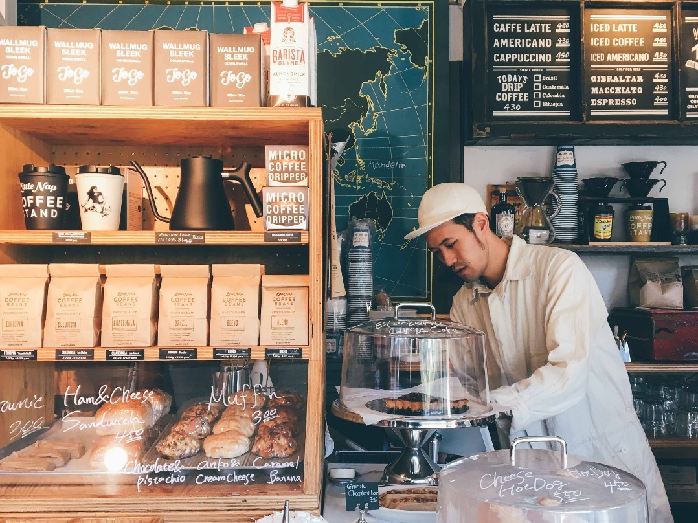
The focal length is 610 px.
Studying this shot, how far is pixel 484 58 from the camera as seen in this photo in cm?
307

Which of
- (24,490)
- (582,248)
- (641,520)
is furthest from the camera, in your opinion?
(582,248)

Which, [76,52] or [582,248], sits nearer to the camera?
[76,52]

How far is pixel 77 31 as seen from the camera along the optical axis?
6.35 ft

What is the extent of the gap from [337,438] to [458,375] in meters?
1.14

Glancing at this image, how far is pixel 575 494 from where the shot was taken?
1.09 metres

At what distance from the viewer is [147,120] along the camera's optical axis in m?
1.93

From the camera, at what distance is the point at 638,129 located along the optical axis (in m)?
3.05

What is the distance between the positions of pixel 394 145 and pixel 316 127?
4.47 ft

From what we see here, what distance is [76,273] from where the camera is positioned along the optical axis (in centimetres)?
200

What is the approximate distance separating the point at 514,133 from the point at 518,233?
0.51 metres

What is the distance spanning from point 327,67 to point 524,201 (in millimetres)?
1238

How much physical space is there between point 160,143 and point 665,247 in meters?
2.41

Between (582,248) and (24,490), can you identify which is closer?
(24,490)

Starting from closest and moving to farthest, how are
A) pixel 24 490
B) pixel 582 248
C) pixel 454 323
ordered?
1. pixel 24 490
2. pixel 454 323
3. pixel 582 248

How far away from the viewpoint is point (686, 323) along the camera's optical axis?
2.94 m

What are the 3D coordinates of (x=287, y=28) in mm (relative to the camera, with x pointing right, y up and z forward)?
(-184, 692, 1822)

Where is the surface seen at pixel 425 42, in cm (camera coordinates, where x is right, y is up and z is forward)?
(40, 115, 322)

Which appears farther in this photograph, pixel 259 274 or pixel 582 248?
pixel 582 248

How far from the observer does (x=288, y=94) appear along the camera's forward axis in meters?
1.89

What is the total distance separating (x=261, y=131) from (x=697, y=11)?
2.50m

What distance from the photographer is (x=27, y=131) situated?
2.11m

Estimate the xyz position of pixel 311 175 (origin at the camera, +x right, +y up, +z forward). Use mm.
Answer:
(-116, 267, 1900)
